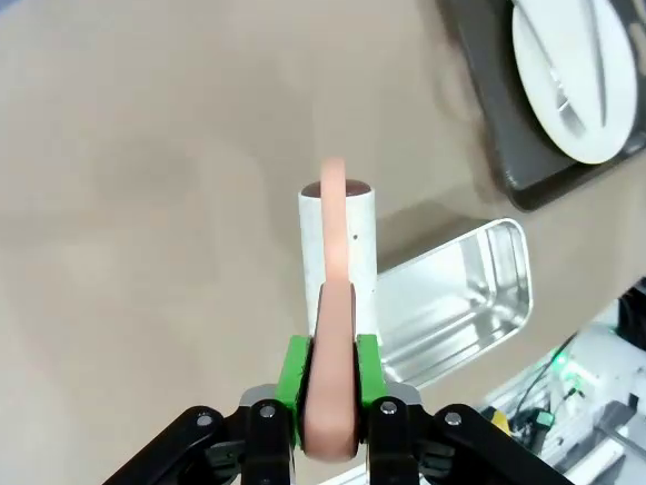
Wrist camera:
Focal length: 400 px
### Which one is more distant from the lens: the spot at pixel (485, 218) or the spot at pixel (87, 353)?
the spot at pixel (485, 218)

### Under 0.2 m from the camera, the spot at pixel (420, 89)?
no

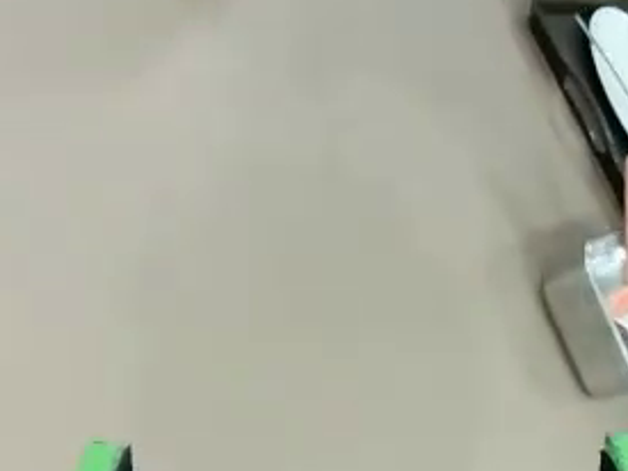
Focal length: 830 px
### Which one is more distant from the lens: the spot at pixel (231, 202) or the spot at pixel (626, 44)?
the spot at pixel (626, 44)

### Under 0.6 m from the camera, the spot at pixel (585, 122)?
no

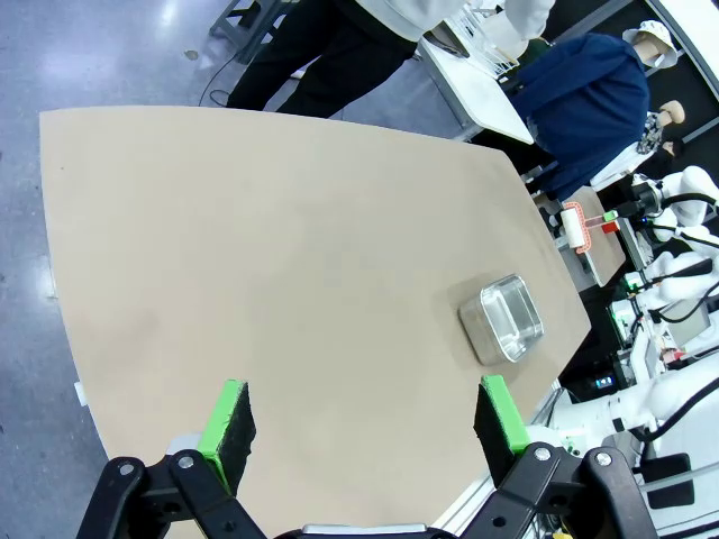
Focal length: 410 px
### Which one is more distant from the lens: the spot at pixel (356, 517) or the spot at pixel (674, 356)?
the spot at pixel (674, 356)

### Under 3 m from the camera, the spot at pixel (621, 108)?
yes

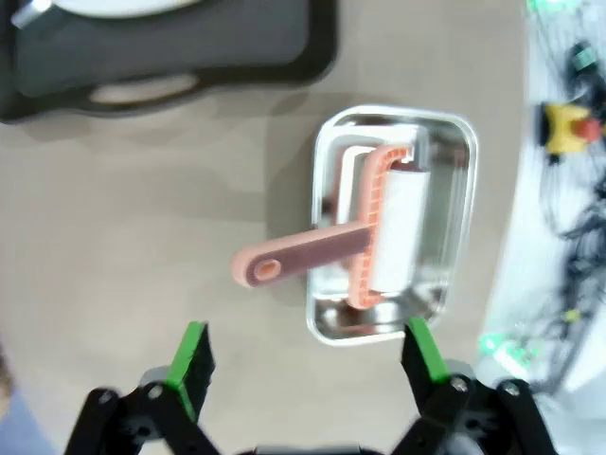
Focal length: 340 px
### Which one is more distant from the lens: the spot at pixel (98, 311) or the spot at pixel (151, 126)?
the spot at pixel (98, 311)

### Under 0.1 m from the camera, the spot at pixel (238, 197)?
no

